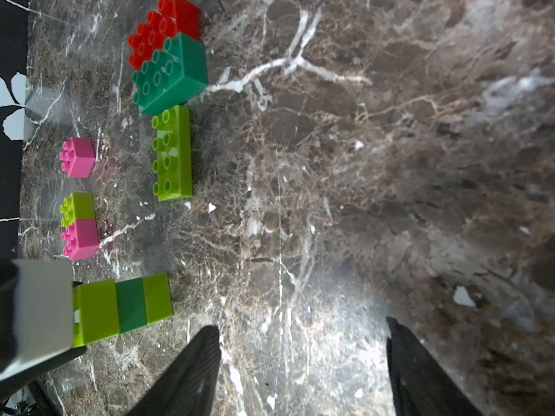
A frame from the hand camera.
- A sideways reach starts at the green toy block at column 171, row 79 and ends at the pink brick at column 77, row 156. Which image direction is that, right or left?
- Left.
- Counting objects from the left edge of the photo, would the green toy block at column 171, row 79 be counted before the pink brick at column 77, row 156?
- No.
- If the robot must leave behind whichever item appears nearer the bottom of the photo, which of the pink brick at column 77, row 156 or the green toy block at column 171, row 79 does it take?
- The green toy block.
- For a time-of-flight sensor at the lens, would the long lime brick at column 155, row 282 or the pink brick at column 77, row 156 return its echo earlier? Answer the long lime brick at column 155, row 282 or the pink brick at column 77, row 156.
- The long lime brick.
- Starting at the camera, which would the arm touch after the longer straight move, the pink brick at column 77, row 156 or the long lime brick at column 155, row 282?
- The pink brick.
